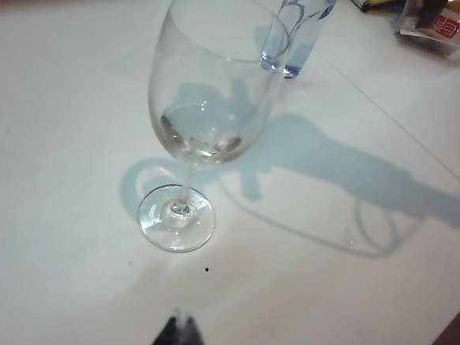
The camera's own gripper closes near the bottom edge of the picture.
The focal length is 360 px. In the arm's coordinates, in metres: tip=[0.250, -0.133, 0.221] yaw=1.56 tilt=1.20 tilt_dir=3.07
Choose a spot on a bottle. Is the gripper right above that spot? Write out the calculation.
Bottle: at (301, 15)
Spot straight below the gripper: below the image
Error right in the image ≈ 0.127 m
Error up in the image ≈ 0.415 m
Image right, in the arm's axes = (cos(yaw), sin(yaw)) = (cos(1.56), sin(1.56)) = (0.011, 1.000)
Image up, in the arm's axes = (-sin(yaw), cos(yaw)) = (-1.000, 0.011)
Move = error right * image right + error up * image up = 0.127 * (0.011, 1.000) + 0.415 * (-1.000, 0.011) = (-0.414, 0.132) m
Target = tip + move = (0.250, -0.133) + (-0.414, 0.132) = (-0.164, -0.001) m
Distance to move = sqrt((-0.414)^2 + 0.132^2) = 0.435 m
Lined up (within 0.02 m)? 0.435 >= 0.02, so no
